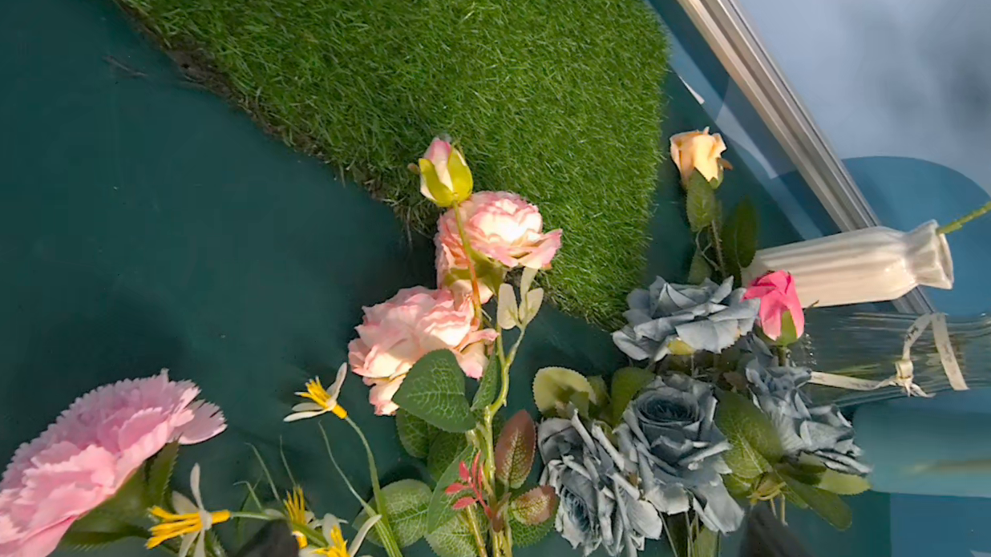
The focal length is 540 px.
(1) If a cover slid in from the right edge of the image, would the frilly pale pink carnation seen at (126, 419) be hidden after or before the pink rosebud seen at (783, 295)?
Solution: after
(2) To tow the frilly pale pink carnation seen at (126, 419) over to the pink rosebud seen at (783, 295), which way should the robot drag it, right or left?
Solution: right
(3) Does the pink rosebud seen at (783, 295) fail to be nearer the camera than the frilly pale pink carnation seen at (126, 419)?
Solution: yes
